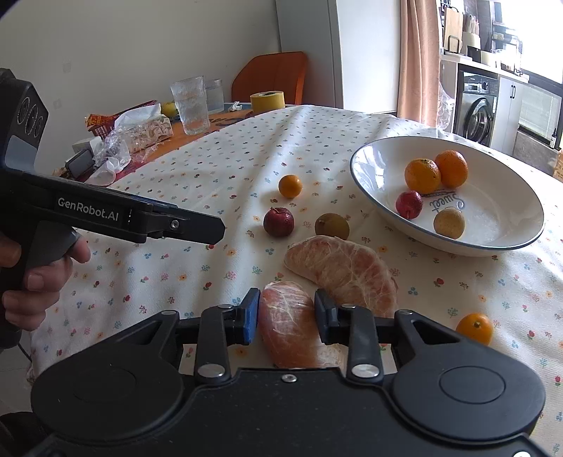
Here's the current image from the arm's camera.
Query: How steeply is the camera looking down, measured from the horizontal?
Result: 39°.
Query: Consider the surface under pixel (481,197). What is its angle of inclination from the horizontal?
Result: 14°.
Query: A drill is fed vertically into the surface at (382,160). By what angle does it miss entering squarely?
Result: 41°.
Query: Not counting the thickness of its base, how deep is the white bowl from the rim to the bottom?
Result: 3.4 centimeters.
